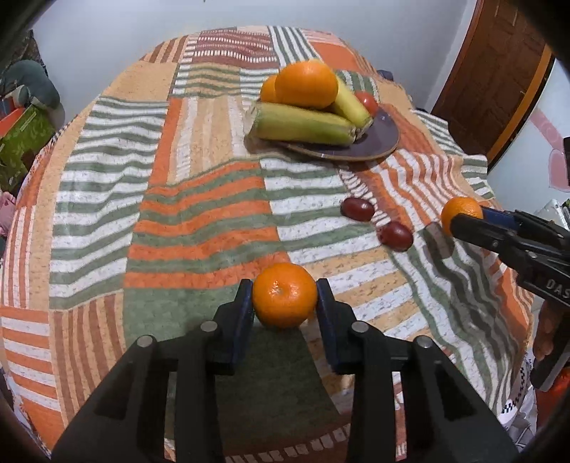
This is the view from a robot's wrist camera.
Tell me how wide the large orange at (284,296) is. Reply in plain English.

33 mm, roughly.

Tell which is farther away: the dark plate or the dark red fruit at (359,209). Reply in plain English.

The dark plate is further.

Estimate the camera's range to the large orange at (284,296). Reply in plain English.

It's roughly 101 mm from the lens.

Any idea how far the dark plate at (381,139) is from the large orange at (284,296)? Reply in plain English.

I get 231 mm.

